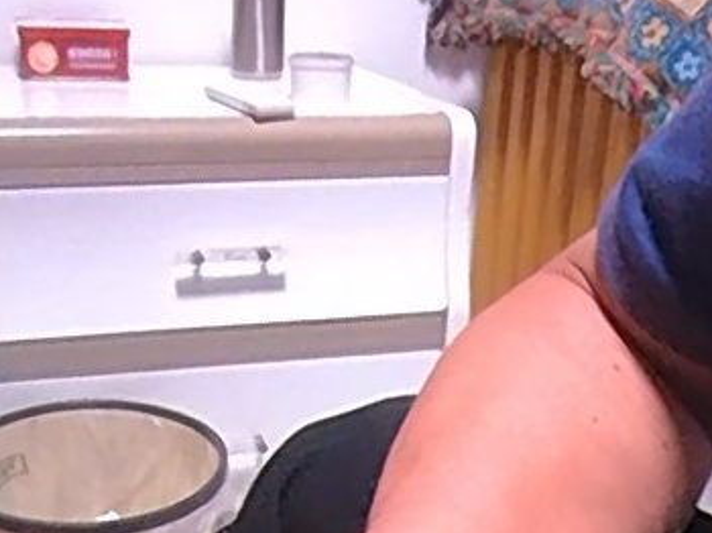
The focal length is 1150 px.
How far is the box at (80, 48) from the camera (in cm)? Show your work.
Edge pixels: (17, 50), (129, 53)
Physical size ≈ 12.1 cm
Size in pixels = √((129 − 17)² + (53 − 50)²) = 112 px
Distance = focal length × physical size / size in pixels = 1150 × 12.1 / 112 = 124.2 cm
